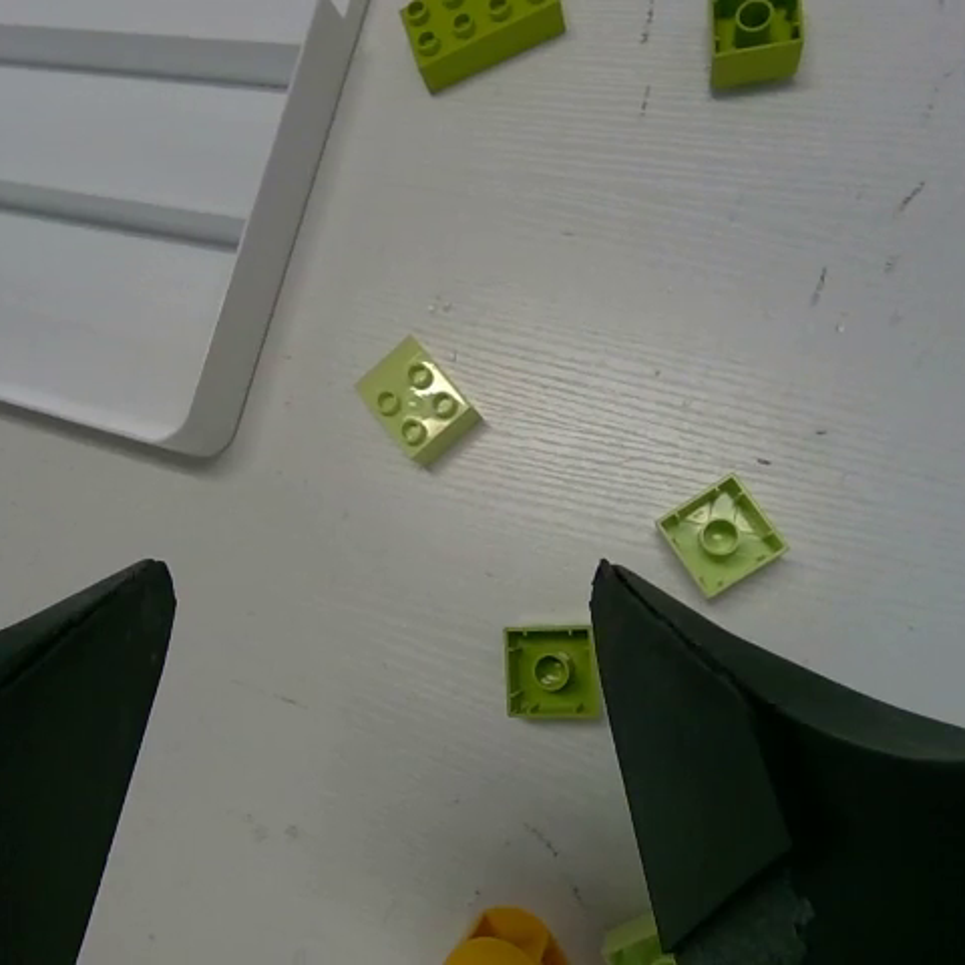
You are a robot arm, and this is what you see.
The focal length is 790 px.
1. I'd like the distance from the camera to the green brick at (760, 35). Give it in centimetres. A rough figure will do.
29
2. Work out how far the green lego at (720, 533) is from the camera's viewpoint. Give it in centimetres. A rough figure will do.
27
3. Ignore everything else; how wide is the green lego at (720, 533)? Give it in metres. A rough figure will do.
0.03
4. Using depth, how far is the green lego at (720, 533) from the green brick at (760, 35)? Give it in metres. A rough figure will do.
0.19
